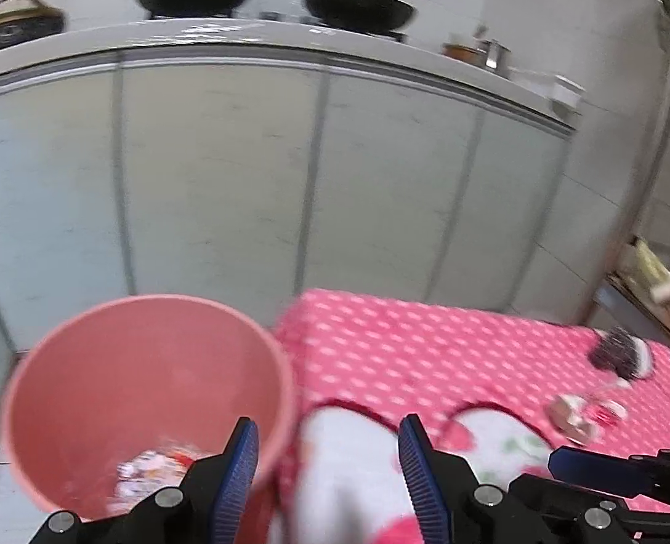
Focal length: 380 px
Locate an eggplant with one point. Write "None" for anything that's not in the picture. None
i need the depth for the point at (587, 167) Roughly 91.7 centimetres.
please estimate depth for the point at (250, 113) About 68.0 centimetres.
